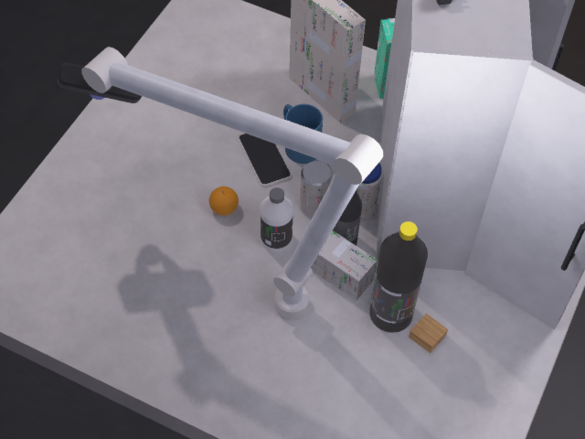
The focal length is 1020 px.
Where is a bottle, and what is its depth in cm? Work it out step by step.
Pixel: (398, 279)
Opposite edges: (376, 272), (421, 281)
Size in the image = √((421 - 376)² + (281 - 272)²) = 46 px
Real size ≈ 8.4 cm
Distance from the camera = focal length · real size / size in the image = 1020 · 8.4 / 46 = 186.3 cm
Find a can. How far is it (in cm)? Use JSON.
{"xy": [313, 186], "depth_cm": 209.9}
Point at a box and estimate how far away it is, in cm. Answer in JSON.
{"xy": [326, 53], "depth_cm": 221.6}
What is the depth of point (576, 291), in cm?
210.8
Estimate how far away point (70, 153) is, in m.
2.281
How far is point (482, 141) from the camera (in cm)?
177.4
